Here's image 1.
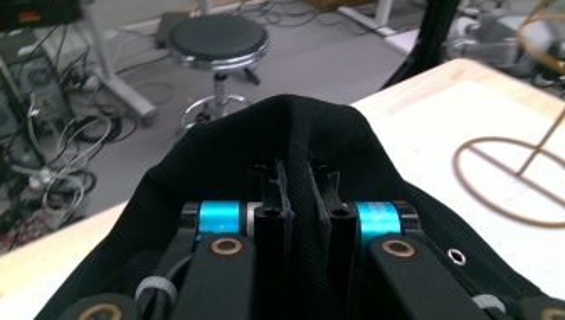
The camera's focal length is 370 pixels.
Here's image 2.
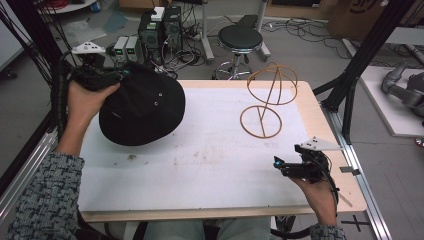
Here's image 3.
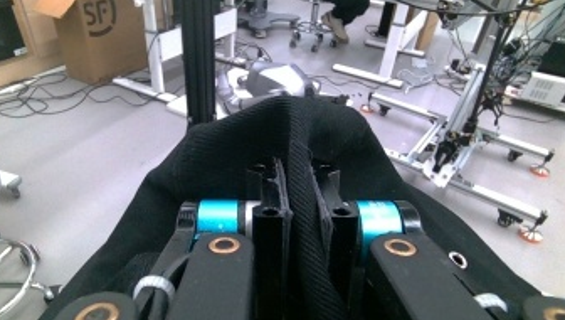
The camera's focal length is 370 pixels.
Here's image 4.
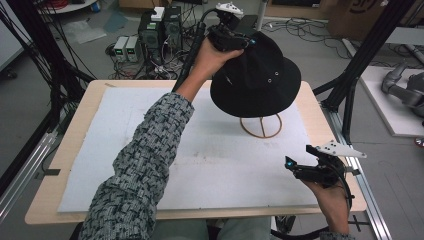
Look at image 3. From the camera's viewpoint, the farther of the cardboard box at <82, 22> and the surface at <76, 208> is the cardboard box at <82, 22>.
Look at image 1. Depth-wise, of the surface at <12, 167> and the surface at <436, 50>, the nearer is the surface at <12, 167>.
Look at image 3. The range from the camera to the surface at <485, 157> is 6.4 feet.
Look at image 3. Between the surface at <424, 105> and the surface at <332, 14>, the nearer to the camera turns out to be the surface at <424, 105>.
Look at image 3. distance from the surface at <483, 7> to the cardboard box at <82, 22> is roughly 6.4 feet
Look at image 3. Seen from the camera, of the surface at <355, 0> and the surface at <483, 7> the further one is the surface at <355, 0>.
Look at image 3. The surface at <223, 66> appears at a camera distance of 8.7 feet.
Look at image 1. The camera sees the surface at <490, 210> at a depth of 1.5 feet.
